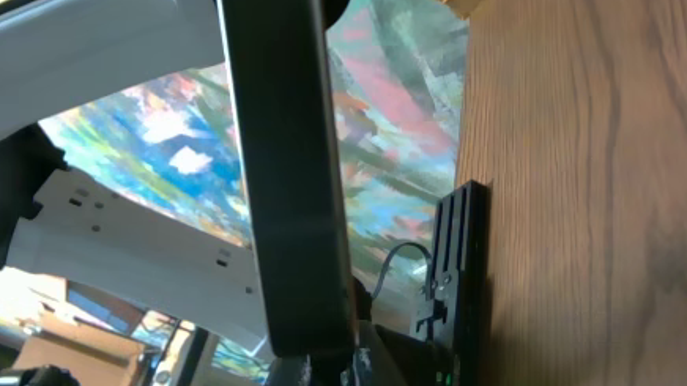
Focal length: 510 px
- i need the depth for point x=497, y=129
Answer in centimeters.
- 56.2 cm
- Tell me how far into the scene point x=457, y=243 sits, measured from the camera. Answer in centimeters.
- 49.2 cm
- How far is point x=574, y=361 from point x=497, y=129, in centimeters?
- 27.7 cm
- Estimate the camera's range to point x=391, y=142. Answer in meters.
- 1.094 m
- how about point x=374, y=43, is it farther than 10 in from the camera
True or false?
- true
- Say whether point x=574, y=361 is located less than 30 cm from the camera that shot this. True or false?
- false
